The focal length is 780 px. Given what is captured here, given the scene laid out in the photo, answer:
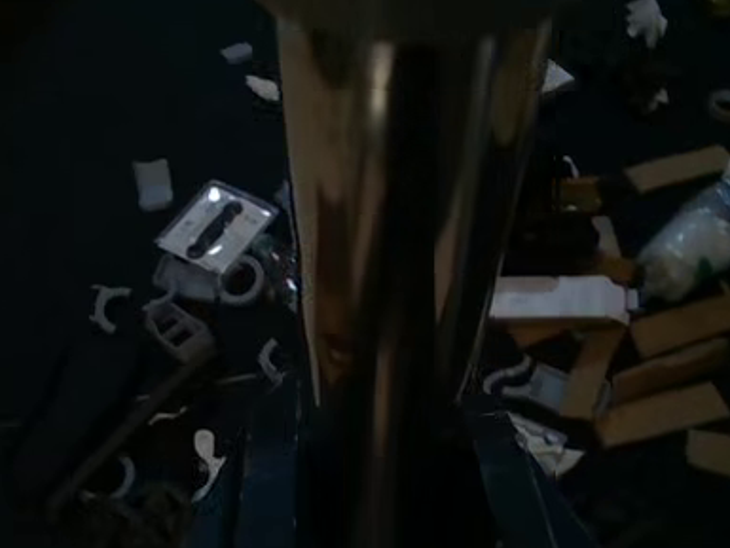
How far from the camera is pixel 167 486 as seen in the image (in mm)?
665

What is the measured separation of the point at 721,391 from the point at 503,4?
819 mm

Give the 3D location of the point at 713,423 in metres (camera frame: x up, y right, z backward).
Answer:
(-0.146, 0.339, -0.759)

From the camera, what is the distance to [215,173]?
99.2cm

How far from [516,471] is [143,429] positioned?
0.73 meters

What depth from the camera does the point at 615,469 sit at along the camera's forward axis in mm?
733

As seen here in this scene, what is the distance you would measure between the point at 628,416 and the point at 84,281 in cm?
61.6

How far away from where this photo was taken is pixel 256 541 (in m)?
0.07

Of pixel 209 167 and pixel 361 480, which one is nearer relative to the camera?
pixel 361 480

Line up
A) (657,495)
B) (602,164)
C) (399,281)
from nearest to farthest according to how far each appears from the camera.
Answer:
(399,281), (657,495), (602,164)

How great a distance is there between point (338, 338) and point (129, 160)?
1008mm

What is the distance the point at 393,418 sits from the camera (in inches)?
2.88

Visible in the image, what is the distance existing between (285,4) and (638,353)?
810 mm

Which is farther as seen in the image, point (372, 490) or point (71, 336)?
point (71, 336)

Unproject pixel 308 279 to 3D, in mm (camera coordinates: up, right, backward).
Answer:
(-1, -5, -69)

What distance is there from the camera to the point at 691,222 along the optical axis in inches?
32.73

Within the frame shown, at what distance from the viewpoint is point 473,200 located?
0.200 feet

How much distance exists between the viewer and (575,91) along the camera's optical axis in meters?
1.06

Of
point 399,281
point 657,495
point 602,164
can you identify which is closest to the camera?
point 399,281

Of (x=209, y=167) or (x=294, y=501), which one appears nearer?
(x=294, y=501)

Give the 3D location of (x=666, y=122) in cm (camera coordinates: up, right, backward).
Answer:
(19.5, 38.9, -102.0)

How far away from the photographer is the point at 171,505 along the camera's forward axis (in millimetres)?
658

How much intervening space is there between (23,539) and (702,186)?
0.85 metres
